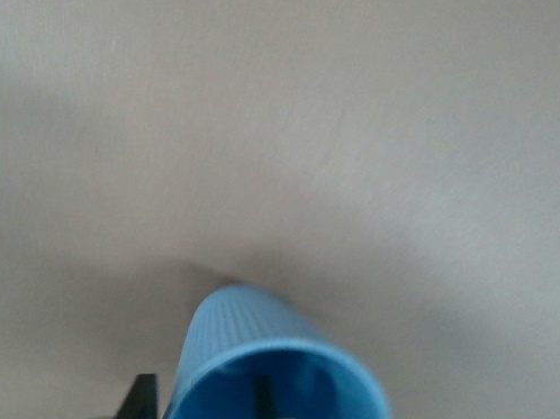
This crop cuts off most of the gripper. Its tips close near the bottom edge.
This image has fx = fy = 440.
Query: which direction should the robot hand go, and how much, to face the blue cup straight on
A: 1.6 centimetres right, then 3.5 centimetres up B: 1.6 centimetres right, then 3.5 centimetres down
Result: A
